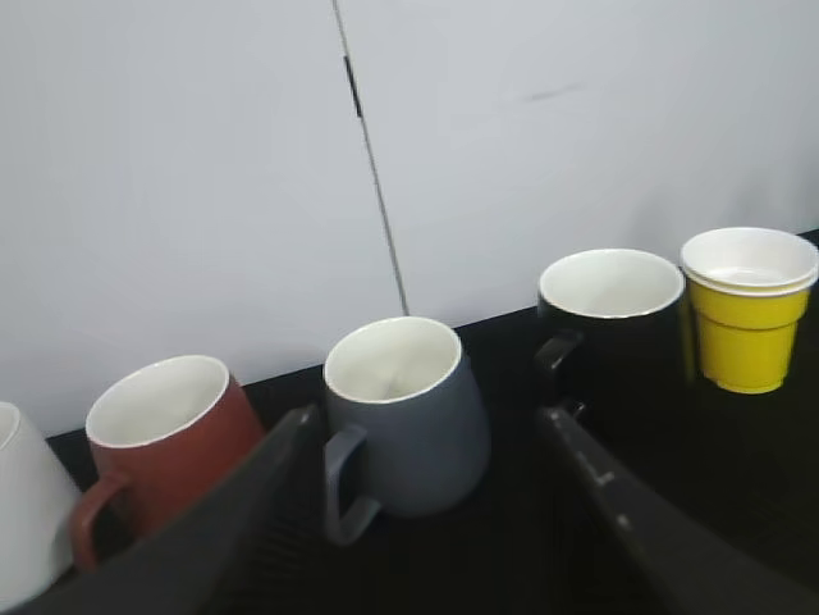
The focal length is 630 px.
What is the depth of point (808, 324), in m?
0.43
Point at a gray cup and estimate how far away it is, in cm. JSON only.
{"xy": [416, 447], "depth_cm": 31.7}
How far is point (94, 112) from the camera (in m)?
0.41
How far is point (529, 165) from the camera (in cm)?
48.3
